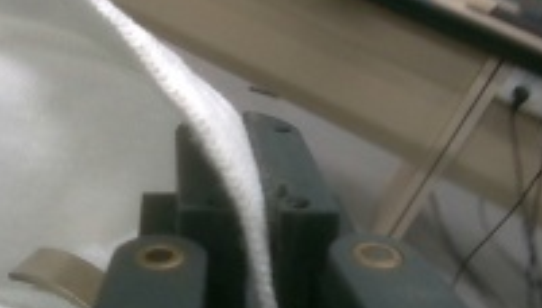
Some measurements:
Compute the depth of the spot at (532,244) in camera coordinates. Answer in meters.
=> 1.642m
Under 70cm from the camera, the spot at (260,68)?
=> no
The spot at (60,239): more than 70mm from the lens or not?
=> yes
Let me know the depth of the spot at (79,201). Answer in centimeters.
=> 14.3cm
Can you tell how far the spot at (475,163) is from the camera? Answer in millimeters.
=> 1593mm
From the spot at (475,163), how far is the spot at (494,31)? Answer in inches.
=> 14.8in
